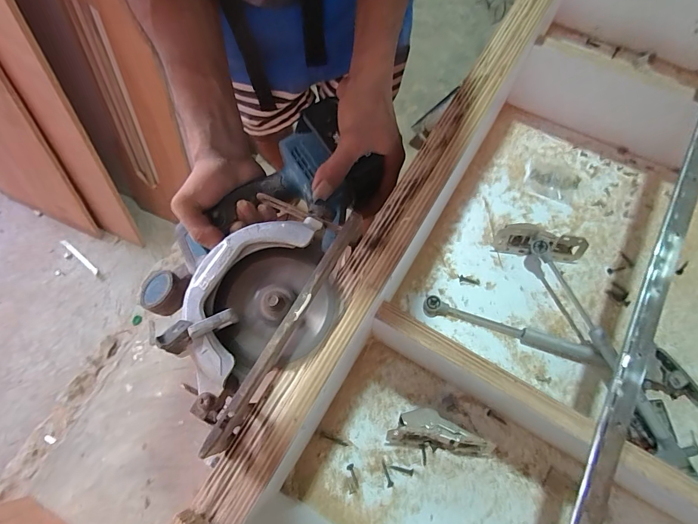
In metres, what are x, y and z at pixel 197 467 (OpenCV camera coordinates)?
(-0.392, 0.533, 0.930)

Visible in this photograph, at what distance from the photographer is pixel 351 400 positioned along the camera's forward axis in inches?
16.47

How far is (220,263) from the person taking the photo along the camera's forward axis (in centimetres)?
29.1

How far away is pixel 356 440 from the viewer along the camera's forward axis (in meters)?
0.40

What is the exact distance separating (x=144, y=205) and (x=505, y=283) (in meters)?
1.57

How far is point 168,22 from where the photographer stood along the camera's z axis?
1.182 ft

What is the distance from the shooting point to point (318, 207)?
314mm

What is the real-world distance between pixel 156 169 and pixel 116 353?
2.177 ft

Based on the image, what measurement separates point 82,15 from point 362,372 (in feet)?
3.97

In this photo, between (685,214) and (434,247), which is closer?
(685,214)

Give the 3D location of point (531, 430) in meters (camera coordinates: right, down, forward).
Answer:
(0.203, 0.188, 0.400)

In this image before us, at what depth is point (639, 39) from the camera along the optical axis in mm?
591

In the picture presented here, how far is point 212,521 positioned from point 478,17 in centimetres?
190.2

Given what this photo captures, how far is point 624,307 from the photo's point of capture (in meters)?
0.45

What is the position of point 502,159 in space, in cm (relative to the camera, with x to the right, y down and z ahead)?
(22.7, -15.3, 53.2)

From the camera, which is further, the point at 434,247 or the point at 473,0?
the point at 473,0

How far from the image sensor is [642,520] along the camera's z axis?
369mm

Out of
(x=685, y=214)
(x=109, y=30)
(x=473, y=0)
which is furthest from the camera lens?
(x=473, y=0)

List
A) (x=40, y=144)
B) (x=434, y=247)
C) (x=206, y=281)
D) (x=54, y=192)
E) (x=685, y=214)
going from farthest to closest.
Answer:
(x=54, y=192) → (x=40, y=144) → (x=434, y=247) → (x=685, y=214) → (x=206, y=281)

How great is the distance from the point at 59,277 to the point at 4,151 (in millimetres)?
516

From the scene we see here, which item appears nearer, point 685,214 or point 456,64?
point 685,214

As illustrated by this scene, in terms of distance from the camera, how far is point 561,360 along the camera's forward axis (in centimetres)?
42.7

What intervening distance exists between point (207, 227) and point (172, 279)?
0.203 ft
